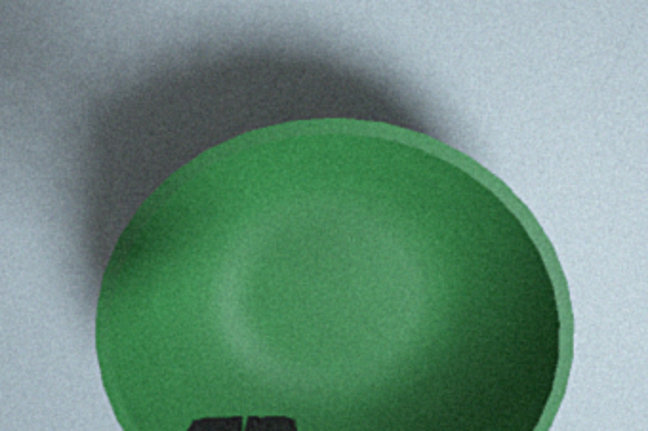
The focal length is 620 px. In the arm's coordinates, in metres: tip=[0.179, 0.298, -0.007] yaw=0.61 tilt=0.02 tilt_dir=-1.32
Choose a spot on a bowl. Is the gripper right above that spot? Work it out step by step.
Bowl: at (342, 319)
Where the gripper would land: (279, 290)
Error right in the image ~ 0.015 m
Error up in the image ~ -0.008 m
Image right, in the arm's axes = (cos(yaw), sin(yaw)) = (cos(0.61), sin(0.61)) = (0.820, 0.573)
Image up, in the arm's axes = (-sin(yaw), cos(yaw)) = (-0.573, 0.820)
Move = error right * image right + error up * image up = 0.015 * (0.820, 0.573) + (-0.008) * (-0.573, 0.820) = (0.017, 0.002) m
New position = tip + move = (0.179, 0.298) + (0.017, 0.002) = (0.196, 0.300) m
Distance to move = sqrt(0.017**2 + 0.002**2) = 0.017 m
Lined up (within 0.02 m)? 0.017 < 0.02, so yes
